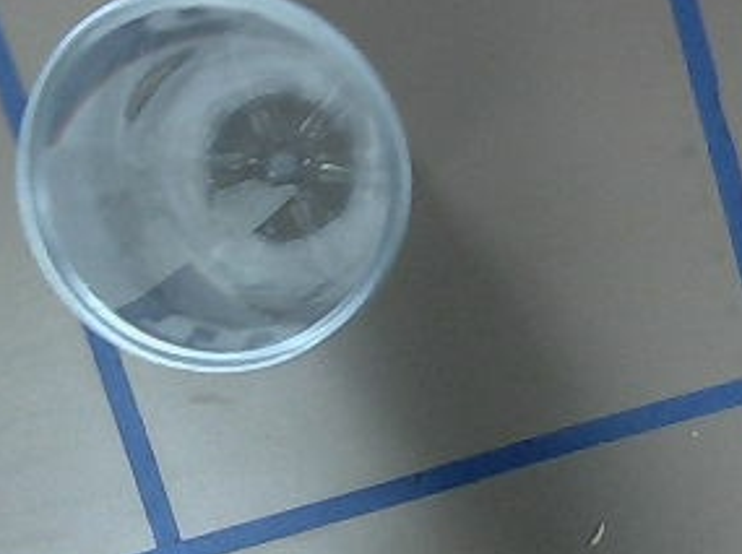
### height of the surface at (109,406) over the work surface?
It's 0.0 centimetres up.

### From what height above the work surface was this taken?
It's 45.0 centimetres up.

